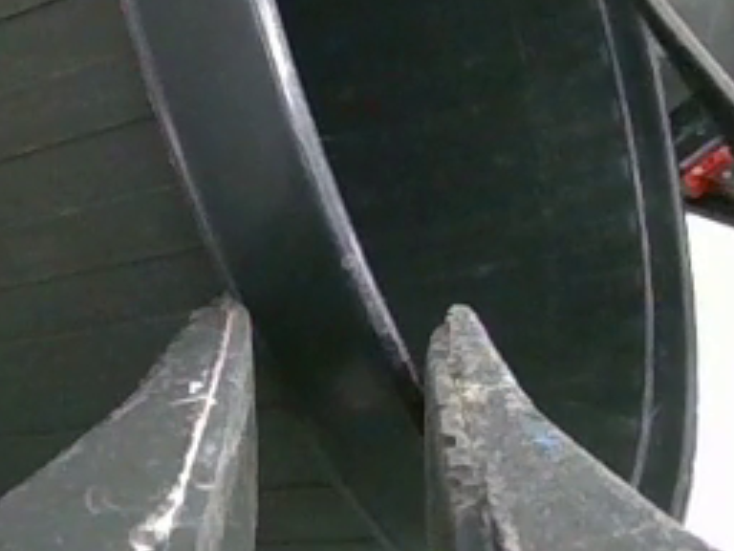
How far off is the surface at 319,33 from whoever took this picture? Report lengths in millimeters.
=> Around 327 mm
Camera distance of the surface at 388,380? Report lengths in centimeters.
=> Around 16.3 cm
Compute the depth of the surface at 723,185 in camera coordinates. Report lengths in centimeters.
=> Around 34.1 cm
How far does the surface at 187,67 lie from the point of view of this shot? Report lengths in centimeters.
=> Around 15.1 cm
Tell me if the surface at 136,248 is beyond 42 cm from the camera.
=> No
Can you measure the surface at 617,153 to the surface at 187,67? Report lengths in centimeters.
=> Around 20.4 cm
